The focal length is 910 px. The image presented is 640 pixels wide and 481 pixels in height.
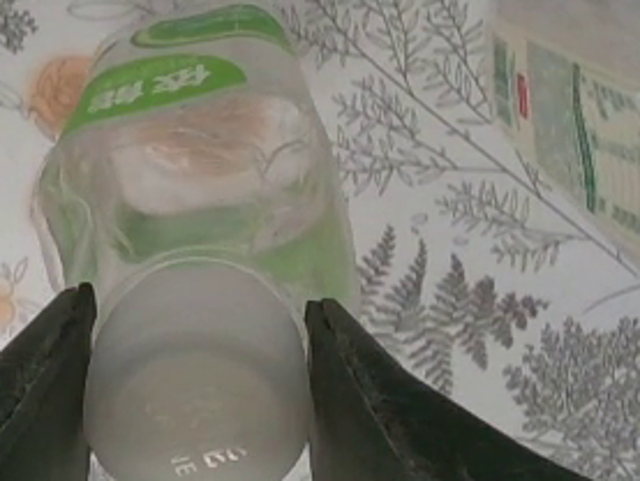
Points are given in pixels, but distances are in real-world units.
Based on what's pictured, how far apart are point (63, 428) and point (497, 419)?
266mm

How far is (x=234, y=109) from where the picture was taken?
165 mm

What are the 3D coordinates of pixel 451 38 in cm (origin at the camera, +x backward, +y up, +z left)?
(-29.2, 6.4, -4.1)

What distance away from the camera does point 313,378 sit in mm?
132

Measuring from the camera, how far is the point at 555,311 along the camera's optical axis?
33.6cm

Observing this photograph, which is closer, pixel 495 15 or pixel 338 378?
pixel 338 378

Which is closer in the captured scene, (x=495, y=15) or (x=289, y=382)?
(x=289, y=382)

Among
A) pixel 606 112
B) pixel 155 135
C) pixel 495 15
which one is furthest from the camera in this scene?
pixel 495 15

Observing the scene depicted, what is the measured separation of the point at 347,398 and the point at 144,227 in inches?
2.59

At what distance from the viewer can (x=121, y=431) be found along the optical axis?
4.74 inches

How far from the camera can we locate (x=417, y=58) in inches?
11.53

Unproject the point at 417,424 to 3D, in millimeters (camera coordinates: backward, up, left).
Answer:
(-93, -18, -9)

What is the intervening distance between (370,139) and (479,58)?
43 millimetres

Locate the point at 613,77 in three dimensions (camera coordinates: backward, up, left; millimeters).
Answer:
(-200, 35, -62)

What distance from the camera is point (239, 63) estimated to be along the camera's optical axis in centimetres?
17.7

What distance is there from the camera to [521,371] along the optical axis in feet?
1.13

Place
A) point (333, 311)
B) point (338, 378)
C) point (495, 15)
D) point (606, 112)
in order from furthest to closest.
point (495, 15) → point (606, 112) → point (333, 311) → point (338, 378)

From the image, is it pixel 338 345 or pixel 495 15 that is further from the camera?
pixel 495 15

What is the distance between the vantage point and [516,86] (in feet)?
0.87

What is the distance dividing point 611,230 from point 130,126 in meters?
0.12

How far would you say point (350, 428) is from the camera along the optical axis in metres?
0.10

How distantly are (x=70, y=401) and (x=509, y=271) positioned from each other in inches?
9.21

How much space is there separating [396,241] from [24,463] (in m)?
0.24
